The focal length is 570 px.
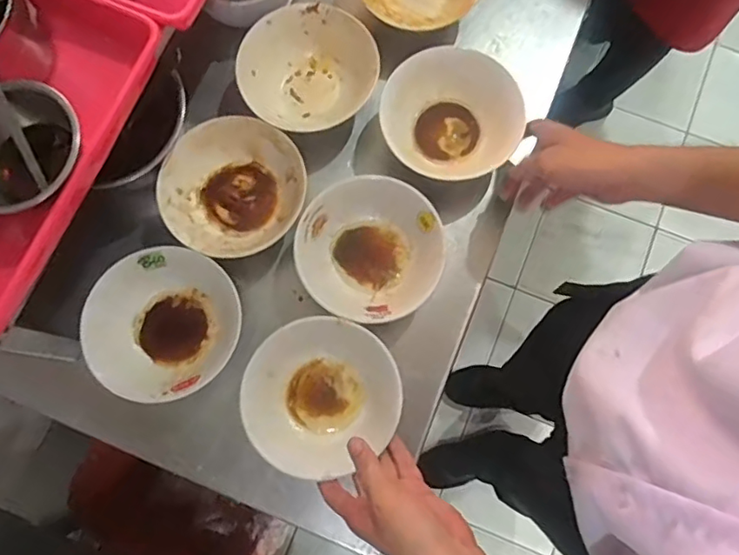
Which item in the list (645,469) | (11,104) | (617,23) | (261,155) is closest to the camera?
(645,469)

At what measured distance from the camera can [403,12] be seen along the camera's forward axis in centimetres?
70.6

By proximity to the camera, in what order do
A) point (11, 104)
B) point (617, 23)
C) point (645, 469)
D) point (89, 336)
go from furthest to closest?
point (617, 23) → point (89, 336) → point (11, 104) → point (645, 469)

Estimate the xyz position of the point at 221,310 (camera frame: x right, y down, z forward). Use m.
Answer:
(-0.160, 0.035, 0.612)

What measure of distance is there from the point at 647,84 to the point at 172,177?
142.6 centimetres

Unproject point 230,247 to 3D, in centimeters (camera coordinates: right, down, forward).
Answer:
(-15.1, -3.3, 61.6)

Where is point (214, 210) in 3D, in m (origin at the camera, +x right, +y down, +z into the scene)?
(-0.179, -0.078, 0.653)

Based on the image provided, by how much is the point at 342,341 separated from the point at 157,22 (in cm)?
34.2

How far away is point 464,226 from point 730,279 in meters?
0.290

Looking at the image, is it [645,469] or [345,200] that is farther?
[345,200]

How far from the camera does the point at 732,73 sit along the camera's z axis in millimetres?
1704

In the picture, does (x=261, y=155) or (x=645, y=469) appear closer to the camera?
(x=645, y=469)

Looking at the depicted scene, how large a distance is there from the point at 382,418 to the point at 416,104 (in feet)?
1.219

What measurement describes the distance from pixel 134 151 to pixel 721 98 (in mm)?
1721

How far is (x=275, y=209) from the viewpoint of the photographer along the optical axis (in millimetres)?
642

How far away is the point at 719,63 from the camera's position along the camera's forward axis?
1.702m

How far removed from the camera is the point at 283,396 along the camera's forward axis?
1.965ft

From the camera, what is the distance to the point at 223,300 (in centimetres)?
60.9

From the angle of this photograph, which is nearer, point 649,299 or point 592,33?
point 649,299

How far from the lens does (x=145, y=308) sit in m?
0.618

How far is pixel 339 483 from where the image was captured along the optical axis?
1.782 ft

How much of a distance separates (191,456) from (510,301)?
1069 millimetres

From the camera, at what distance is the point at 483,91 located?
654 millimetres
